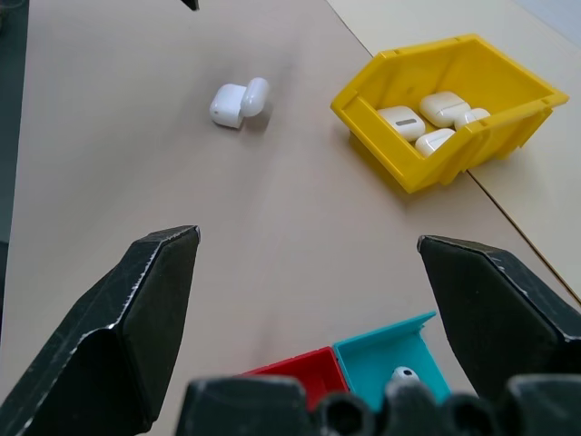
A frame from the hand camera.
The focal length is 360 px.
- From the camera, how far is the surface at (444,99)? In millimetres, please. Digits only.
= 347
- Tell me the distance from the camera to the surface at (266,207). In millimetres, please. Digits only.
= 279
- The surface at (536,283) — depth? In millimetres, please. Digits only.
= 66
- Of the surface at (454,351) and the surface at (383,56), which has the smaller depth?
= surface at (454,351)
